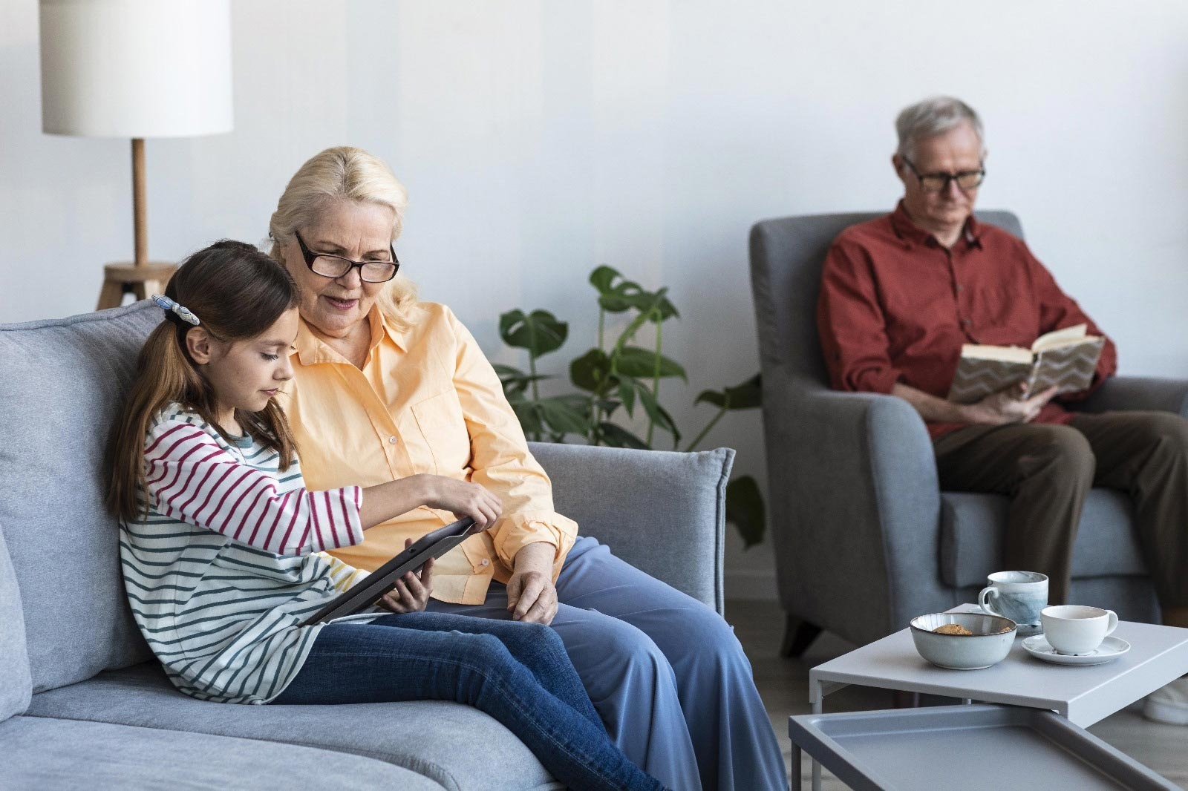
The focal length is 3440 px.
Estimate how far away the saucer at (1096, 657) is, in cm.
390.0
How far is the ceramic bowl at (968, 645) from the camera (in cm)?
386.8
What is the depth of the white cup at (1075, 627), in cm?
389.6
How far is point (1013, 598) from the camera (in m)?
3.988
